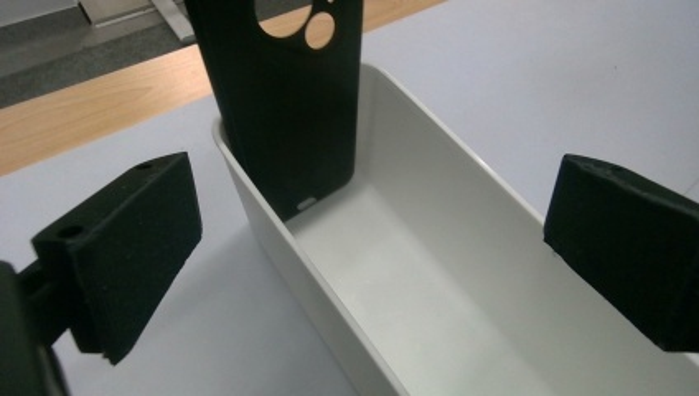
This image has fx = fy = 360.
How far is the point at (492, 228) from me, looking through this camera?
178 millimetres
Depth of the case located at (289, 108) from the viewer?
180 millimetres
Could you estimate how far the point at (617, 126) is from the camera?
322 millimetres
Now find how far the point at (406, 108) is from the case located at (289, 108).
61 millimetres
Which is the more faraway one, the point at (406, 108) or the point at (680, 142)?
The point at (680, 142)
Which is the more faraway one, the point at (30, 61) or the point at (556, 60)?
The point at (30, 61)
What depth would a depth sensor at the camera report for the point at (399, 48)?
356 millimetres
